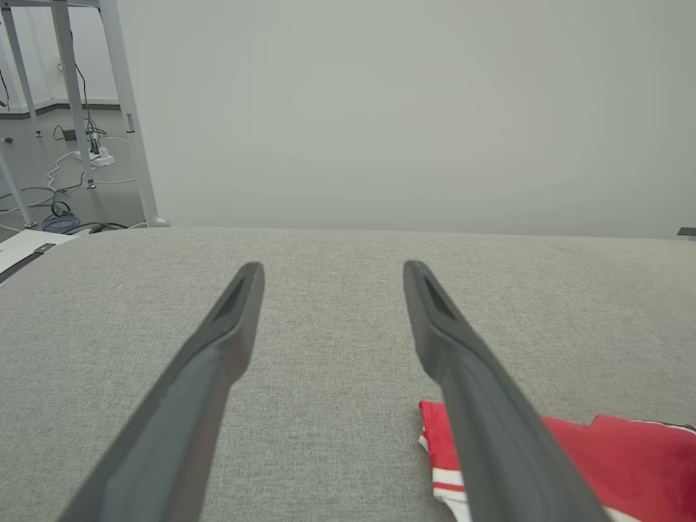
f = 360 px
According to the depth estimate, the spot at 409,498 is 21.6 cm from the camera.
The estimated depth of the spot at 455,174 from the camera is 69.9 cm.
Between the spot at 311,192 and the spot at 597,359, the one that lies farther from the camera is the spot at 311,192.
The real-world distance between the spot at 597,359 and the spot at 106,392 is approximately 39.7 cm.
